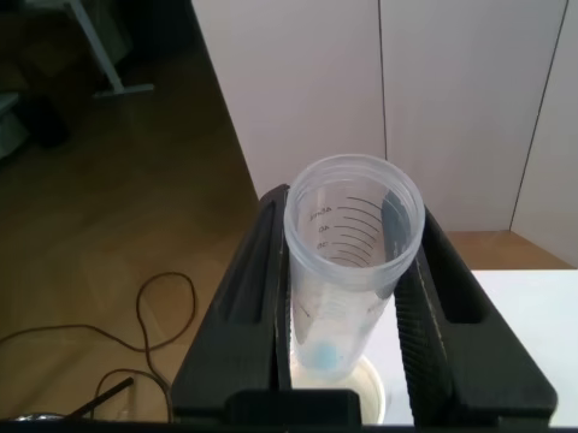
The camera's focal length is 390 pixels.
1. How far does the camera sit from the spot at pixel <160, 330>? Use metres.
Around 1.366 m.
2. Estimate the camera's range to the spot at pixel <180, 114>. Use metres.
Around 2.466 m.
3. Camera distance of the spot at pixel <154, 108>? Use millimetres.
Around 2596 mm.
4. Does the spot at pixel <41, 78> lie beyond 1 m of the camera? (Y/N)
Y.
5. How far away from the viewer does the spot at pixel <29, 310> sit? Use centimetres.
Around 157.6 cm.
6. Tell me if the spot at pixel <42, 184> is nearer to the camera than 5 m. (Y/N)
Y.
